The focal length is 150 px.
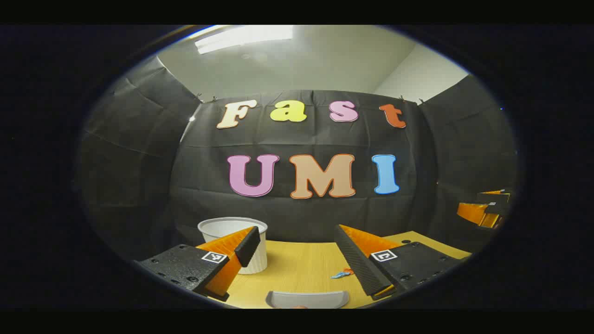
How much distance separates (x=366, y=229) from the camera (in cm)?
59.7

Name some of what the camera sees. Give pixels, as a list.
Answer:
- wooden desktop (301, 269)
- grey dustpan (307, 299)
- white ribbed garbage bin (258, 255)
